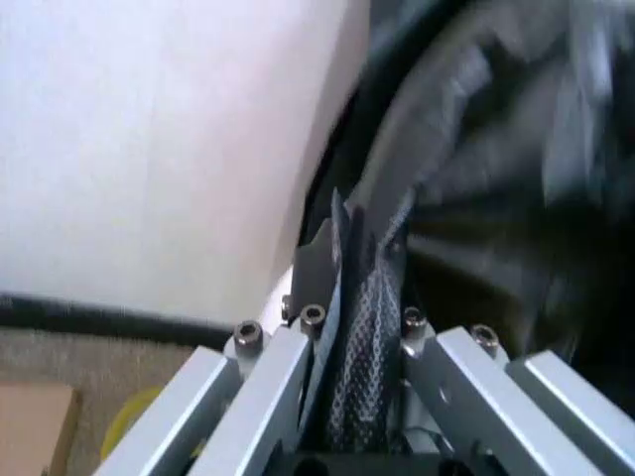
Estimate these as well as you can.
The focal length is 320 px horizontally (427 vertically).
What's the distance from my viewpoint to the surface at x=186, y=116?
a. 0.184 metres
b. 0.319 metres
b
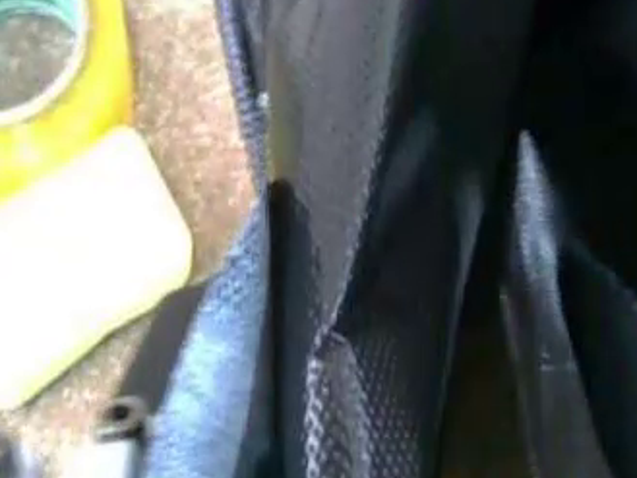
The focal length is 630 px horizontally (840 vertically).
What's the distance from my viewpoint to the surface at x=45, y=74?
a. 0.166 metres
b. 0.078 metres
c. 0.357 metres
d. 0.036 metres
c
